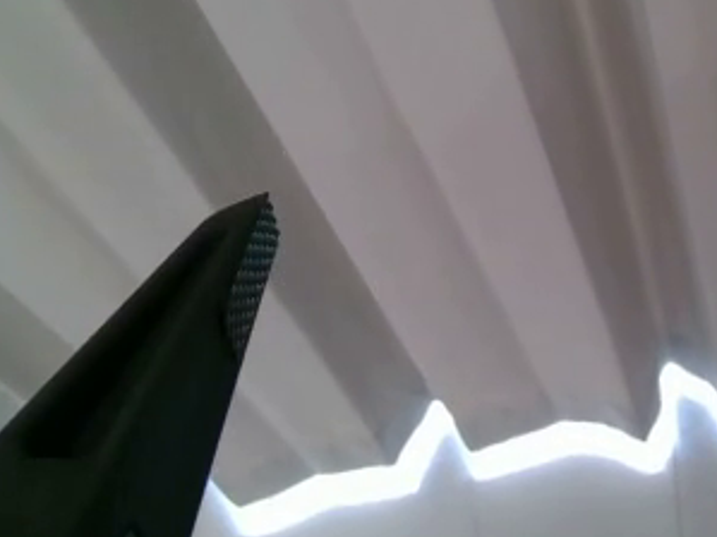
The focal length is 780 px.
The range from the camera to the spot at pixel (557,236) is 89.3cm.
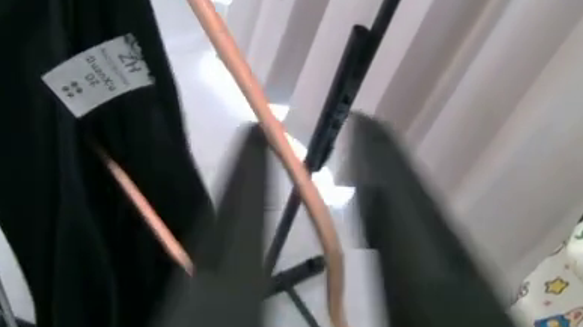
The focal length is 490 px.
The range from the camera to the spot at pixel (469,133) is 111.8cm.
